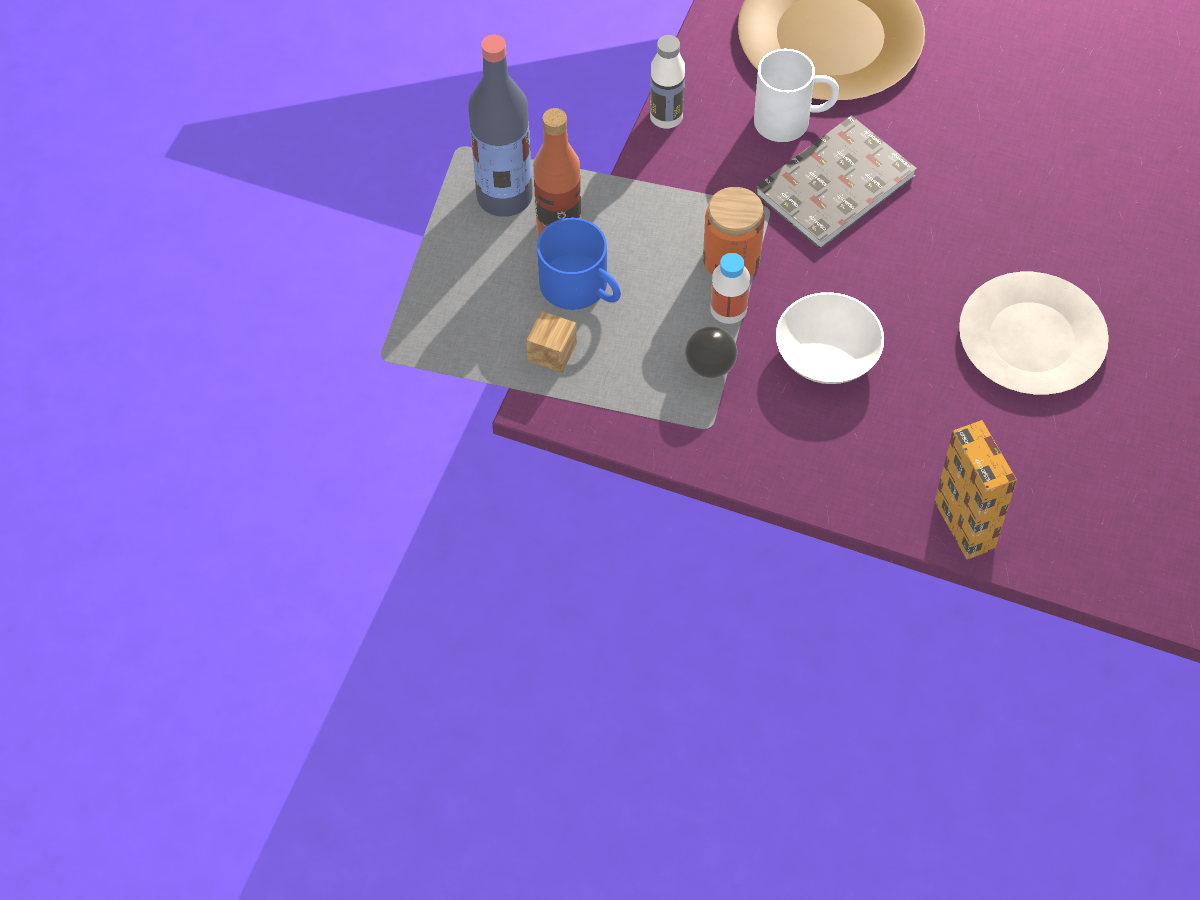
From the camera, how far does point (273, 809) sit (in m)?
3.389

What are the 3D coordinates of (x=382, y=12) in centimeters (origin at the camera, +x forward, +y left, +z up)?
(424.3, 42.9, 86.3)

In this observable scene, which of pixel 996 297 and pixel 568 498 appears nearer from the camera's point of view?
pixel 996 297

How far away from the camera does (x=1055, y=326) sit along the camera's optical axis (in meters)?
2.786

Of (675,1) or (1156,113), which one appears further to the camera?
(675,1)

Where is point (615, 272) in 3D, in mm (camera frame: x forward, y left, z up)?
(2839, -20, 234)

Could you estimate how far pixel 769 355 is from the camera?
2771 millimetres

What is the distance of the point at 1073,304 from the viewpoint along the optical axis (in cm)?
279.5

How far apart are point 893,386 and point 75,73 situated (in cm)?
209.2

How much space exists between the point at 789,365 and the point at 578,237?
1.092 ft

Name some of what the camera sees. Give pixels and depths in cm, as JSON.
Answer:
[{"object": "mug", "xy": [787, 95], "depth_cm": 286.7}, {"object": "bottle", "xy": [730, 289], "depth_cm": 273.3}]

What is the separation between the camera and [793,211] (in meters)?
2.868

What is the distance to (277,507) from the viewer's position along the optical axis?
3669 mm

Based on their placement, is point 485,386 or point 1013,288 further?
point 485,386

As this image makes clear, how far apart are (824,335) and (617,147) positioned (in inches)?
54.14

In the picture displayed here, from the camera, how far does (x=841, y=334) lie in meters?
2.782

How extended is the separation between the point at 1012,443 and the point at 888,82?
0.587m

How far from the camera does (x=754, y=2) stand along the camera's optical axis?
10.047 feet
